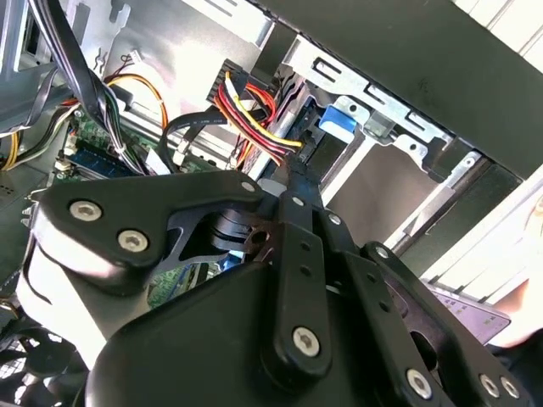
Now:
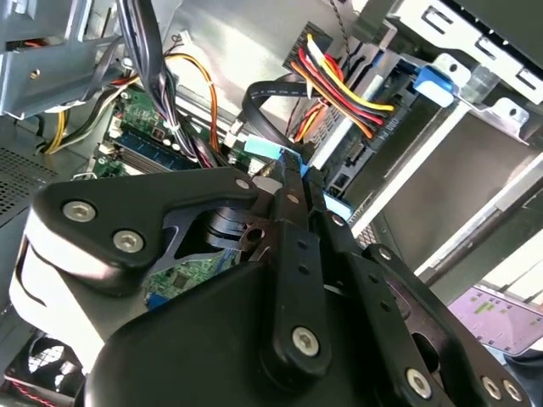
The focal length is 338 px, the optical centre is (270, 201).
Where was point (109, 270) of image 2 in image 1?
on the gripper
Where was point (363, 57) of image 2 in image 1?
[294, 84]
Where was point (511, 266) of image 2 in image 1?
[464, 269]
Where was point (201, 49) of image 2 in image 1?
[152, 68]
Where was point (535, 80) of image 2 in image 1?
[423, 122]
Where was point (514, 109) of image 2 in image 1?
[414, 144]
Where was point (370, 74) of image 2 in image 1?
[288, 107]
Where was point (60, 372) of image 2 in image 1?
[23, 383]
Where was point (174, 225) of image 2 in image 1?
on the gripper
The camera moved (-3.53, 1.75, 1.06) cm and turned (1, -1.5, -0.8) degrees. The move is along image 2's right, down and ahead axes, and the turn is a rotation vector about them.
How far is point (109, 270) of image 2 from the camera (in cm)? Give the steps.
Match in image 1: it moves with the camera, so can't triangulate
Estimated depth: about 6.5 cm
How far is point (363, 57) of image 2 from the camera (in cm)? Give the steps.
Match in image 1: (294, 84)
Lens distortion: small
Corrected for the turn = (294, 84) rotated by (-1, 1.5, 0.8) degrees = (304, 91)
Disparity in x = 304 - 363 = -59 px
Pixels from centre = 304 - 270 = 34 px
Depth = (focal length * move right - pixels from centre * move ahead) / disparity = (338 * (-3.53) - 34 * 1.06) / (-59) = (-1193.14 - 36.04) / (-59) = -1229.18 / (-59) = 20.8 cm
